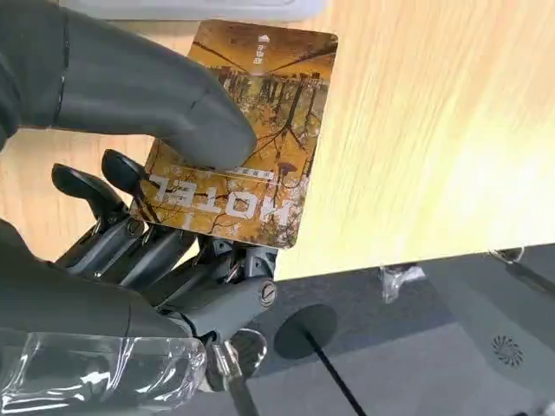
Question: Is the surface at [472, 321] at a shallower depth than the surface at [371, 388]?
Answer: yep

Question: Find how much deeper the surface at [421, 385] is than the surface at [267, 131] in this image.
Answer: 2.11 m

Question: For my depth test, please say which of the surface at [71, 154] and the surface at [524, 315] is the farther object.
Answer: the surface at [524, 315]

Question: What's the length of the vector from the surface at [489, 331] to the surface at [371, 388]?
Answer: 1.04 m

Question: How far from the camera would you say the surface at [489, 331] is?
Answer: 1.20 m

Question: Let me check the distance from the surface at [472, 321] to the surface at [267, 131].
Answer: 1.36 m

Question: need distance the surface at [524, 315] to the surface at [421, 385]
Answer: 1.29 m

